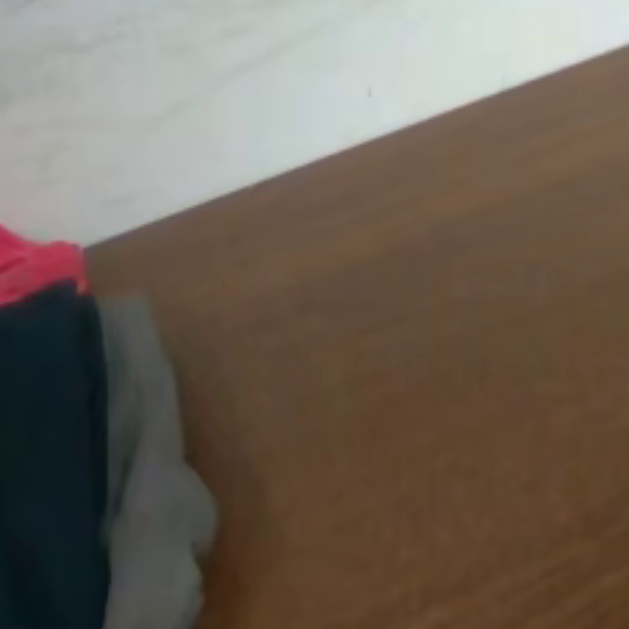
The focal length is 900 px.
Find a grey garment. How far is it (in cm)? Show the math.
Location: (162, 505)
Opposite edges: (109, 518), (214, 525)
Apparent span = √((214 - 109)² + (525 - 518)²) = 105 px
Physical span ≈ 3.9 cm
Distance from the camera = focal length · physical span / apparent span = 900 · 3.9 / 105 = 33.4 cm
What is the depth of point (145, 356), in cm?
42.6
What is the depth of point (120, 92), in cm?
59.1
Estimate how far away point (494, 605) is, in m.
0.292
